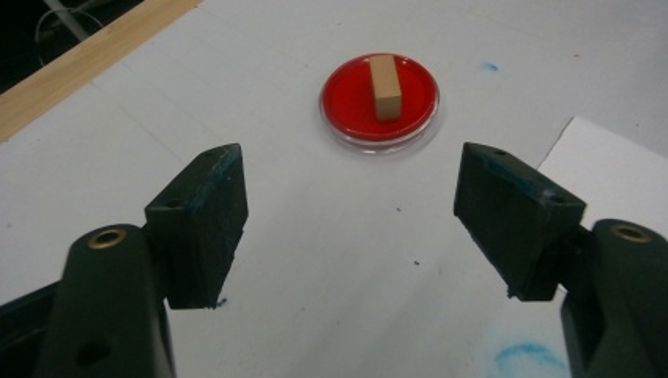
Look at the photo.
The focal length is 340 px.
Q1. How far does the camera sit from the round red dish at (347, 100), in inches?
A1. It's about 9.2 inches away.

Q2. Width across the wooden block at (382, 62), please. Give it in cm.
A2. Something like 1.5 centimetres.

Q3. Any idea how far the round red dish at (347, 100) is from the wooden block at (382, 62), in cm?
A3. That's roughly 3.5 centimetres.

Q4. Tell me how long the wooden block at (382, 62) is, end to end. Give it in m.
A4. Roughly 0.040 metres.

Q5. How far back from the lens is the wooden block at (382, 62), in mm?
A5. The depth is 210 millimetres.

